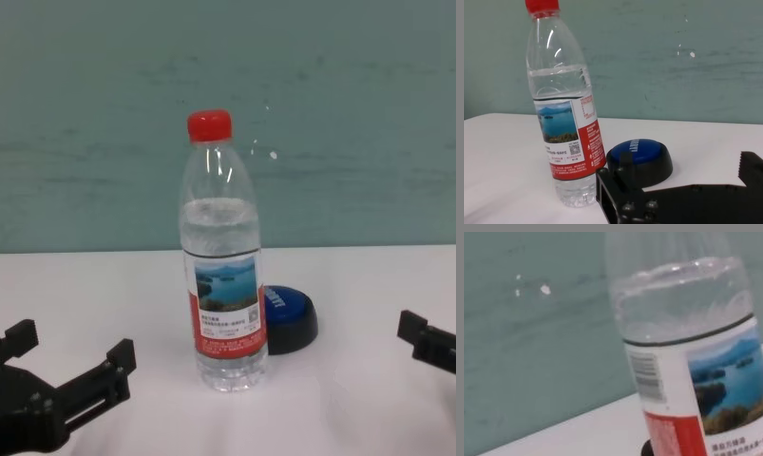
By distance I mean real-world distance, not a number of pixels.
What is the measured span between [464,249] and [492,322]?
0.07 metres

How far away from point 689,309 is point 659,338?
19 mm

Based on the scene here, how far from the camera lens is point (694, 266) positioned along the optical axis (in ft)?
0.94

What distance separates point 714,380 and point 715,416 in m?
0.02

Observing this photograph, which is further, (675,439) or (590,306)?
(590,306)

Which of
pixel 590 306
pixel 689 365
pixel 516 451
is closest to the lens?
pixel 689 365

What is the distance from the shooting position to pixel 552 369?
58.9 cm

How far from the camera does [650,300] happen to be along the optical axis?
11.41 inches

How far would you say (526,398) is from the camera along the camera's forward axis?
58.1 centimetres

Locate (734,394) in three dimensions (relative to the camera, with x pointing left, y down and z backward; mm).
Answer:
(-54, 23, -294)

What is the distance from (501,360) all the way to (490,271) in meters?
0.08

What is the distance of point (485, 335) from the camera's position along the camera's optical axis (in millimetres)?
557

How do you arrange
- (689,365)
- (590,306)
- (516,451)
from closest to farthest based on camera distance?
(689,365) < (516,451) < (590,306)

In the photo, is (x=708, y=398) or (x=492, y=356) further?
(x=492, y=356)

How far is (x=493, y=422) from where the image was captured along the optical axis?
1.866 ft

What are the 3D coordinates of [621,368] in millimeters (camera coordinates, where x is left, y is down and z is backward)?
(-7, 24, -621)

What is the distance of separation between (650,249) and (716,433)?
0.289ft

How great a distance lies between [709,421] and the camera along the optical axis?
0.971 feet

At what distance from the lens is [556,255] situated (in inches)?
22.78

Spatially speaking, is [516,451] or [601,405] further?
[601,405]

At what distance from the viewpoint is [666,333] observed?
0.950ft

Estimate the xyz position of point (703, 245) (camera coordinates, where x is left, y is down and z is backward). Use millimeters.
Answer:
(-39, -43, -291)
